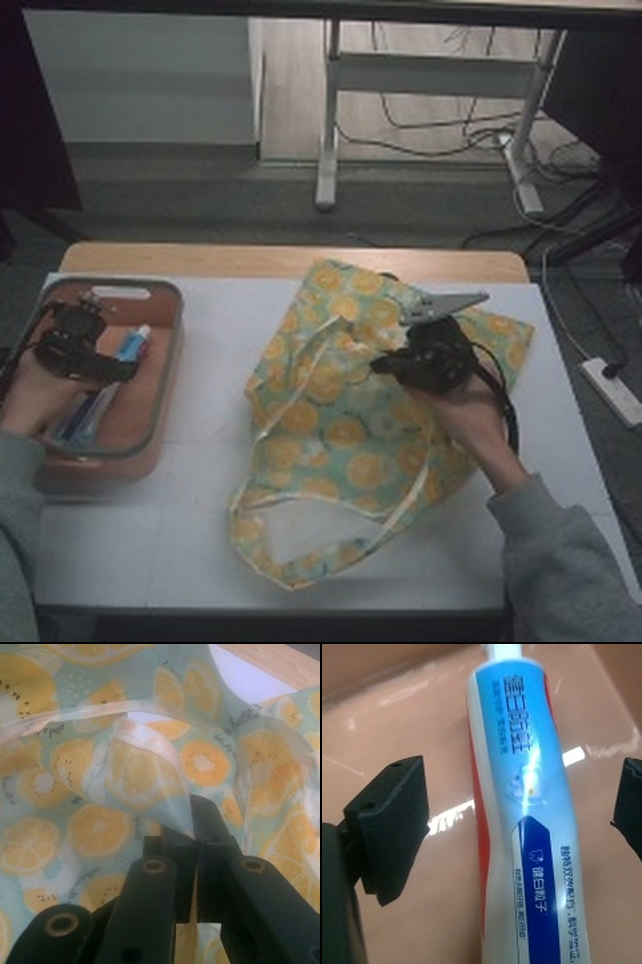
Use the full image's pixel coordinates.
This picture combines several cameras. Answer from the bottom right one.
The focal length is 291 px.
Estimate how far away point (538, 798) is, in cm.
10.4
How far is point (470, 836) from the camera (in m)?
0.143
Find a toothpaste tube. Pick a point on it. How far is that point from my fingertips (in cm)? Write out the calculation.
Where the fingertips would meet: at (516, 791), depth ≈ 10.8 cm
Toothpaste tube: at (521, 809), depth ≈ 10.3 cm
Ahead = object depth - fingertip depth = 10.3 - 10.8 = -0.5 cm
Right of the fingertips ≈ 0.2 cm
Down from the fingertips ≈ 0.7 cm
Straight-line distance = sqrt(ahead^2 + right^2 + down^2) = sqrt((-0.5)^2 + 0.2^2 + 0.7^2) = 0.9 cm
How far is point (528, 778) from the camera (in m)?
0.105
